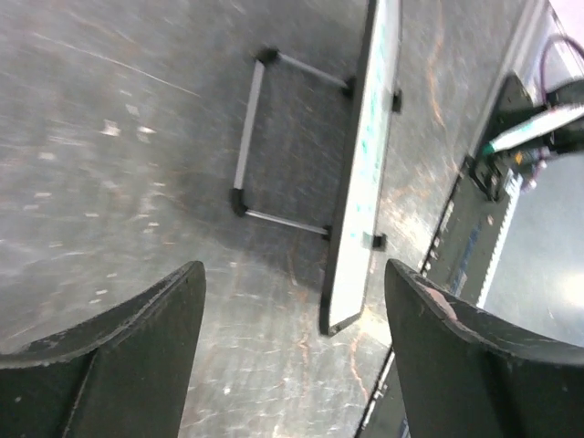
Guess how far the surface at column 579, row 99 is from the lens. (in millimeters)
approx. 233 millimetres
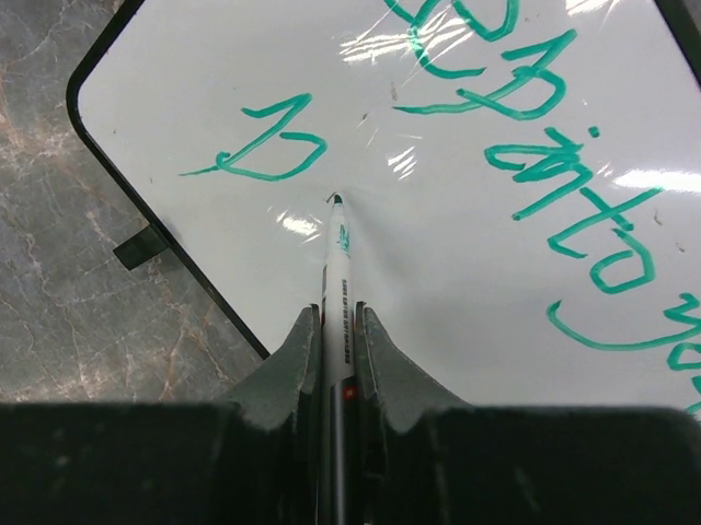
Guess how far the surface at column 297, row 368 is from the lens. (in millimeters)
approx. 95 millimetres
